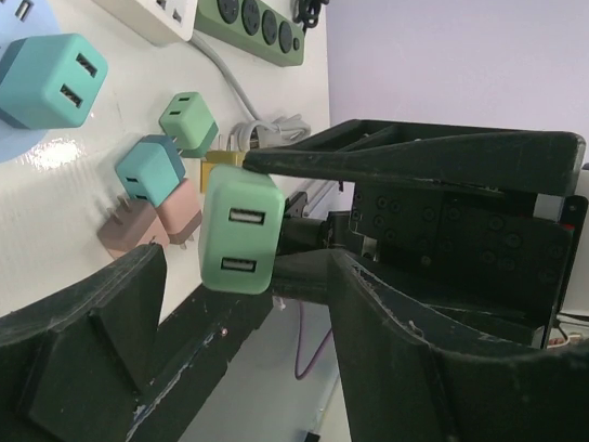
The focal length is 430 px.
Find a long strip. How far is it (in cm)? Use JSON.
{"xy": [247, 13], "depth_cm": 41.4}
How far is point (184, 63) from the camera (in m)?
0.382
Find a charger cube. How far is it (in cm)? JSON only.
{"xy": [43, 80], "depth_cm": 18.2}
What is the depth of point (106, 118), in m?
0.306
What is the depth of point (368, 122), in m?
0.211
